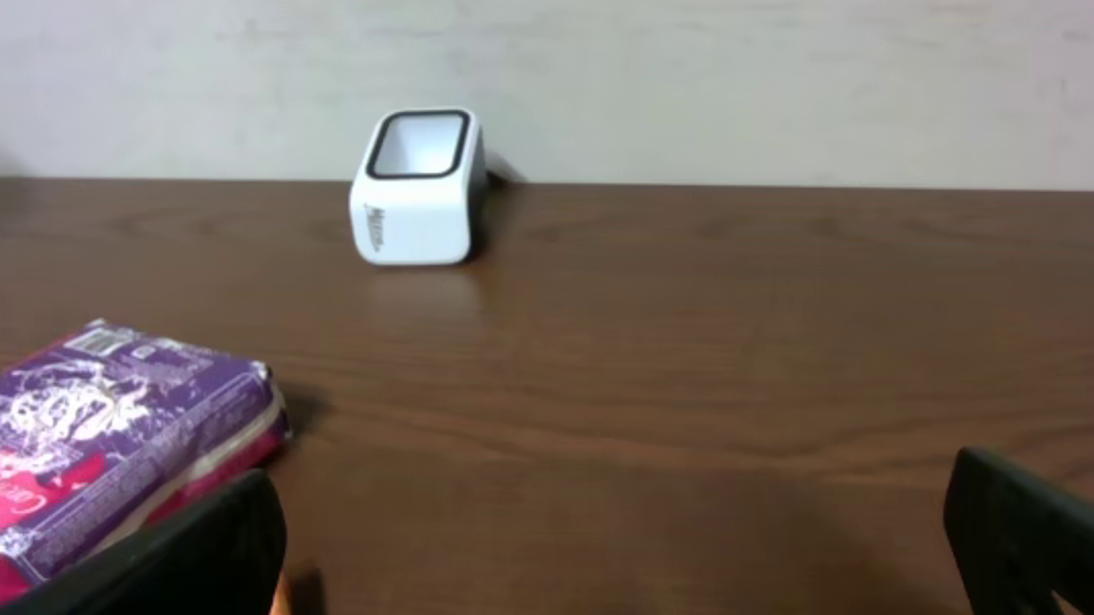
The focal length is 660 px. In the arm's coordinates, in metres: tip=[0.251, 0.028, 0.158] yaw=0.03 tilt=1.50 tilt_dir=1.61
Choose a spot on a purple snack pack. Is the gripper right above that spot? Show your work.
Purple snack pack: pixel (131, 416)
Going straight down, the gripper lands: below the picture
Gap right in the picture ≈ -0.206 m
Gap up in the picture ≈ 0.149 m
Picture right, in the arm's axes = (cos(yaw), sin(yaw)) = (cos(0.03), sin(0.03)) = (1.000, 0.030)
Picture up, in the arm's axes = (-sin(yaw), cos(yaw)) = (-0.030, 1.000)
Move = gap right × picture right + gap up × picture up = -0.206 × (1.000, 0.030) + 0.149 × (-0.030, 1.000) = (-0.210, 0.143) m
Goal = tip + move = (0.251, 0.028) + (-0.210, 0.143) = (0.041, 0.171) m
Distance to move = √((-0.210)² + 0.143²) = 0.254 m
Lined up (within 0.02 m)? 0.254 ≥ 0.02, so no
